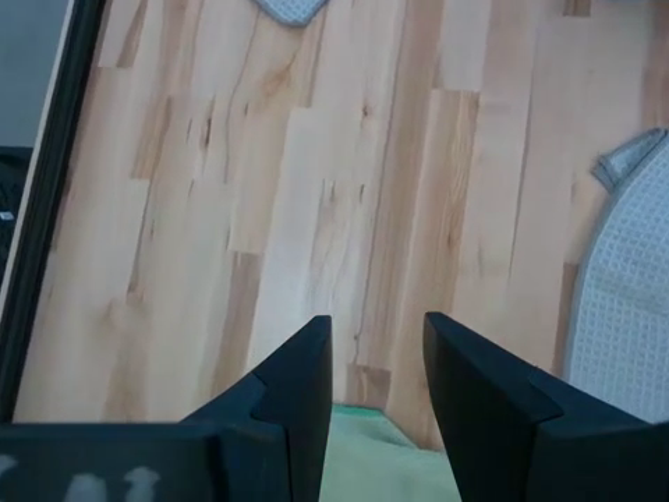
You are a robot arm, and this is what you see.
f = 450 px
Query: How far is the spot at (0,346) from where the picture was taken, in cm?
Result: 43
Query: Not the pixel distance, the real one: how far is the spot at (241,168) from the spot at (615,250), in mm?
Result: 338
